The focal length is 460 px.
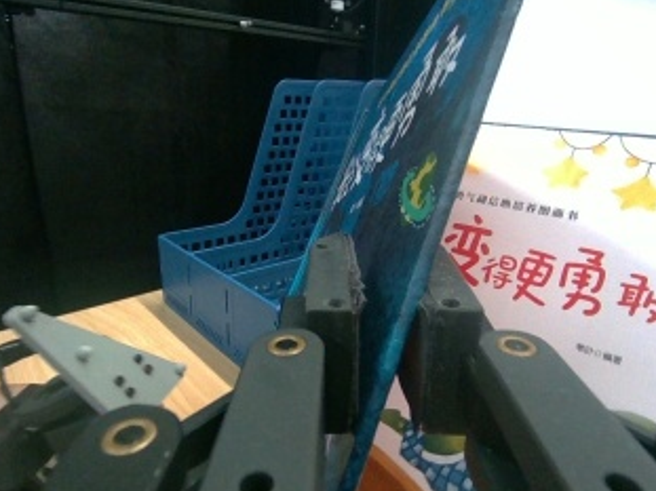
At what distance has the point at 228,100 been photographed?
4.381 ft

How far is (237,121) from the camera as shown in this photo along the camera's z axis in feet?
4.491

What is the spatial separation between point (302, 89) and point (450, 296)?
0.596 metres

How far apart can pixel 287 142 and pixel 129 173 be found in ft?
2.412

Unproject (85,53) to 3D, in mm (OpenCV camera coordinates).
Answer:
(-574, -455, 1087)

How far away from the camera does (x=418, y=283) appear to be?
82 mm

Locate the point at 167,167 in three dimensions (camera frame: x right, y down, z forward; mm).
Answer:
(-439, -214, 1263)

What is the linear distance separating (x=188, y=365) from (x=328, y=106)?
0.340 meters

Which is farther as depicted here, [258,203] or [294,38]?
[294,38]

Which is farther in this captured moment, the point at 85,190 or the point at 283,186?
the point at 85,190

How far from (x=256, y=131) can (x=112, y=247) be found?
0.540 meters

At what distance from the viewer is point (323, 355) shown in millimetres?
72

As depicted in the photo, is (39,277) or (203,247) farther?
(39,277)

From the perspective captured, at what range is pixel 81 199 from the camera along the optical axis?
114.3 cm

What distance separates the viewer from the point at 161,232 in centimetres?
129.8

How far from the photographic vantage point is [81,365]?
7.90 inches

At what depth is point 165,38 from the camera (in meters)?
1.187

